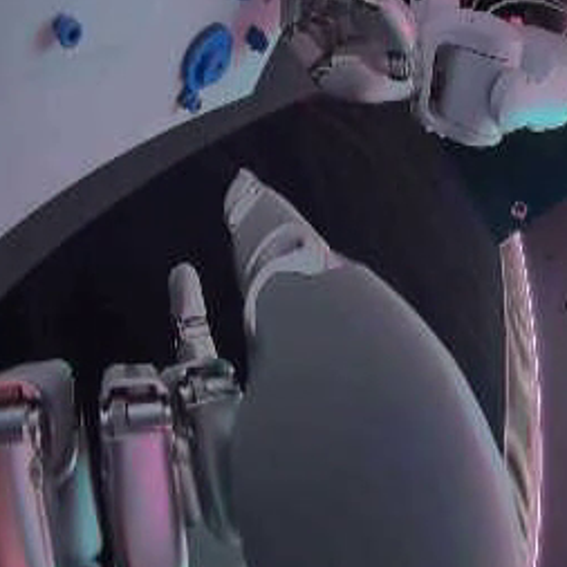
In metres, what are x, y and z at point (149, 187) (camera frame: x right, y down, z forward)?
(-0.180, -0.109, 0.382)

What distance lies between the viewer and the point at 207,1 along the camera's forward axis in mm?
221

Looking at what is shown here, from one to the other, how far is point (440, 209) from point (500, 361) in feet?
2.755

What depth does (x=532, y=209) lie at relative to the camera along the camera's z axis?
220.8 cm

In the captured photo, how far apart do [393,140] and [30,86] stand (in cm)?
187.6

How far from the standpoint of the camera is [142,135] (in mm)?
288

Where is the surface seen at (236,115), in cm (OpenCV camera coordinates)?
(-7.4, -22.1, 46.8)

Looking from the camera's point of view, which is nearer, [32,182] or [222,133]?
[32,182]

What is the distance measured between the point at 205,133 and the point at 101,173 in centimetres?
18.3

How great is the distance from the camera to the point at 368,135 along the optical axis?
1.522 meters

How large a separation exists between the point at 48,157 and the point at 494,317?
222.2 cm

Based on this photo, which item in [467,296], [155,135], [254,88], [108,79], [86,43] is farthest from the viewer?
[467,296]

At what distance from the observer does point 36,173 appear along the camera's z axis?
18.6 centimetres

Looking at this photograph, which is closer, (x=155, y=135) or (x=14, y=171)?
(x=14, y=171)

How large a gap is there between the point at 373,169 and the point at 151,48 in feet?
4.328

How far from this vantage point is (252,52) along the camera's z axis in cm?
34.8

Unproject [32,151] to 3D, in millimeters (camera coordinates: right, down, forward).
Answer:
(-178, -84, 168)

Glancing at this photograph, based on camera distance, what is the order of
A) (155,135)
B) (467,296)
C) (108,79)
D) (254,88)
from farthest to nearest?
(467,296) → (254,88) → (155,135) → (108,79)

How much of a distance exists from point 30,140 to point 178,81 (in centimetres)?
15.4

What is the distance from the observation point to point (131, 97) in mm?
231

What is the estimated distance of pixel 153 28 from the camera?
19.5 cm

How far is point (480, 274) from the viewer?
1826 millimetres
